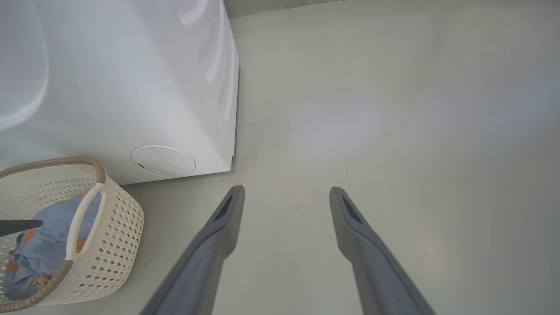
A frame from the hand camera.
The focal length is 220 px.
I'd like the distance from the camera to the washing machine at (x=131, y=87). Approx. 246 millimeters.
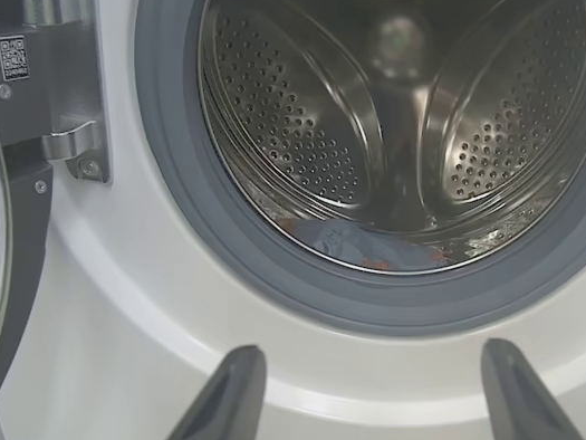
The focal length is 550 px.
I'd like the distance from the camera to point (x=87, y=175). Approx. 369 millimeters.
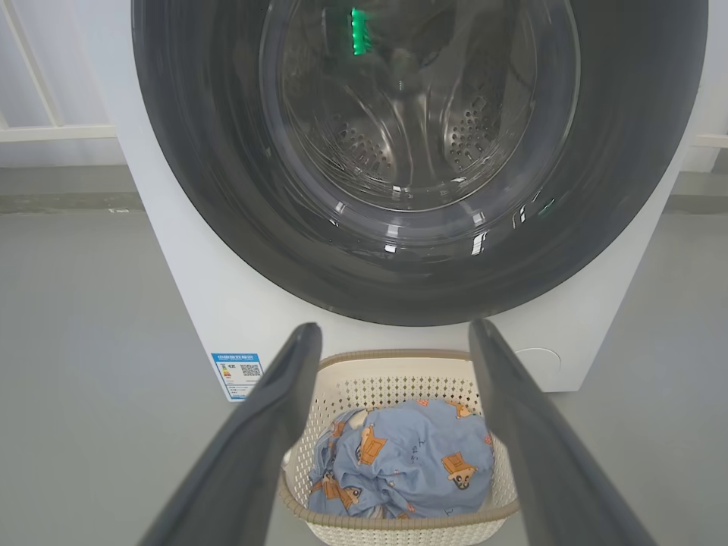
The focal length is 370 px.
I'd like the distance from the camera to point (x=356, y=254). Approx. 414 millimeters.
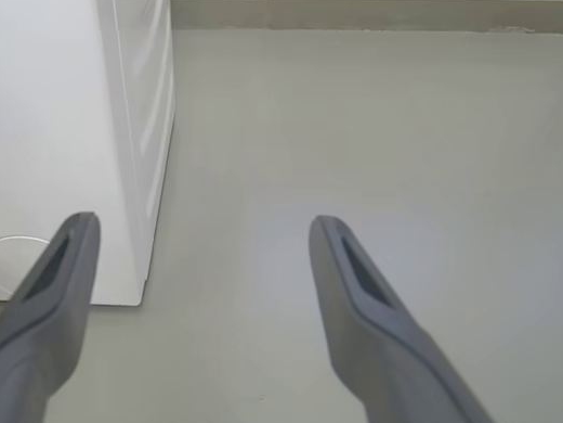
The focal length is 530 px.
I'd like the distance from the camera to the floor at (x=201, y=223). Approx. 683 millimeters.
